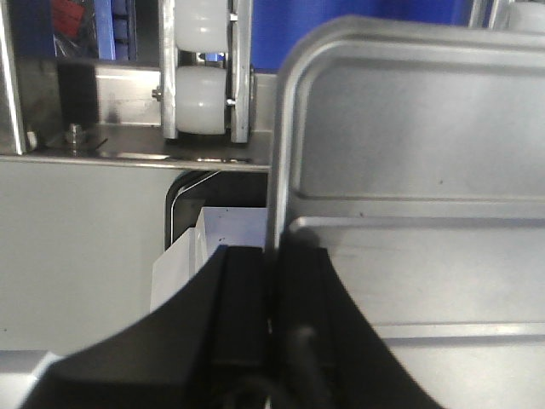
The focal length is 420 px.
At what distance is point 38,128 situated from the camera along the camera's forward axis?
0.654 ft

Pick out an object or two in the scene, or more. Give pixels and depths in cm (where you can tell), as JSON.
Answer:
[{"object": "tray", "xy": [409, 129], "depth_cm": 12.3}, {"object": "white box", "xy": [184, 265]}]

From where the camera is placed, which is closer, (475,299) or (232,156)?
(475,299)

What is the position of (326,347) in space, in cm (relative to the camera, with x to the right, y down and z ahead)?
(1.1, 2.8, 7.5)

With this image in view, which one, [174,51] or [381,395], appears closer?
[381,395]

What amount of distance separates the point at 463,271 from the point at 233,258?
89 mm

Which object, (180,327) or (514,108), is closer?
(180,327)

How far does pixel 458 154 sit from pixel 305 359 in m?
0.09

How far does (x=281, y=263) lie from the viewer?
108mm

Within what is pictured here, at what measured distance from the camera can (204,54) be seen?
7.65 inches

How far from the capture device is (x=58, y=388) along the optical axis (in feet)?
0.17

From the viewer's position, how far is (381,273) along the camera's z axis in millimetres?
146

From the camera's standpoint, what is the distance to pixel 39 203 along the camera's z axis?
944 millimetres

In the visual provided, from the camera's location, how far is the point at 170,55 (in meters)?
0.19

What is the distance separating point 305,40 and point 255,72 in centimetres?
11.0

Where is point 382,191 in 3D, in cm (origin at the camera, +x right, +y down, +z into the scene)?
(3.8, 0.2, 13.3)

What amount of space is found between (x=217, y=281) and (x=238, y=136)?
0.403 feet

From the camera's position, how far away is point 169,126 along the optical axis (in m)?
0.20
